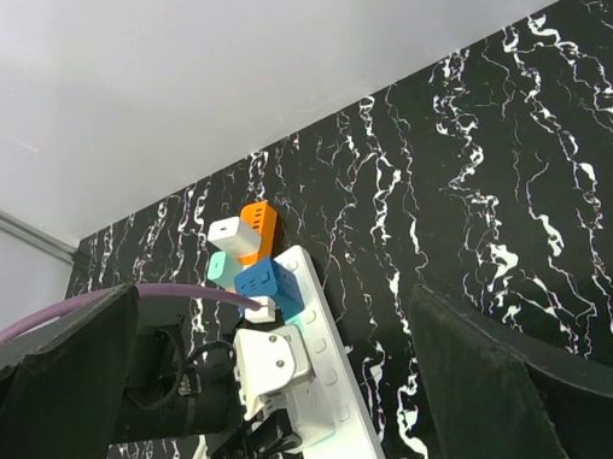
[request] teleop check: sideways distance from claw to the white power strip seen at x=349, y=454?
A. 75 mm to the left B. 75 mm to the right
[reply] B.
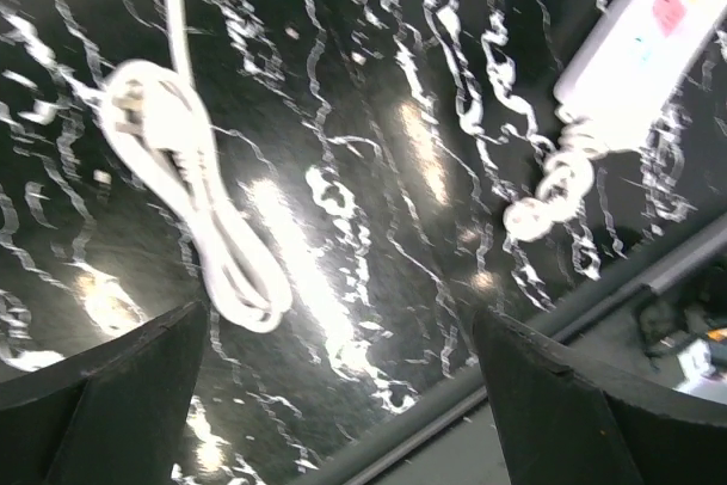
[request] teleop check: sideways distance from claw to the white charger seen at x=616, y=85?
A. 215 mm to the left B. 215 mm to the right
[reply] B.
